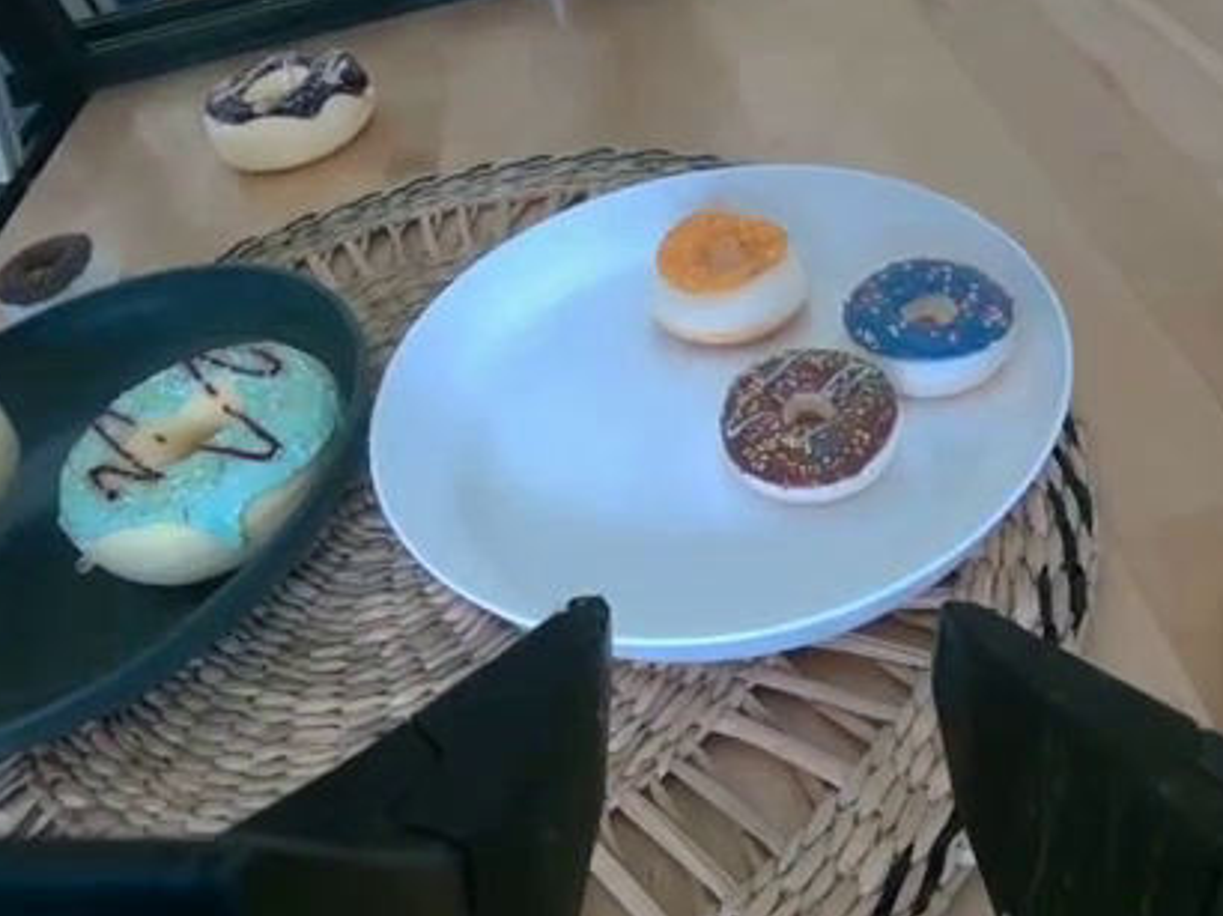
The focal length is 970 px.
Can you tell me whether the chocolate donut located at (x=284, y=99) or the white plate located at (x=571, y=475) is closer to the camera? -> The white plate.
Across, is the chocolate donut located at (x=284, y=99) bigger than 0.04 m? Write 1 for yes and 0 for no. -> 1
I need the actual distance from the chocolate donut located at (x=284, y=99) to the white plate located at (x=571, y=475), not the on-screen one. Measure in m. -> 0.300 m.
